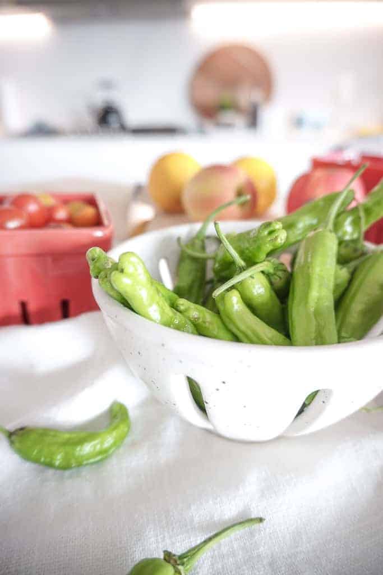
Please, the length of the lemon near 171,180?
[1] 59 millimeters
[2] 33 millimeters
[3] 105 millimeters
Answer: 1
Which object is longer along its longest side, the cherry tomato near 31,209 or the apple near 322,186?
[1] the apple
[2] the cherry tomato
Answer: 1
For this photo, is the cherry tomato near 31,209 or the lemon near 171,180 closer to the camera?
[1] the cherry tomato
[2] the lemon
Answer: 1
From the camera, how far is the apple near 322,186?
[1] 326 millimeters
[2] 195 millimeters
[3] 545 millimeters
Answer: 3
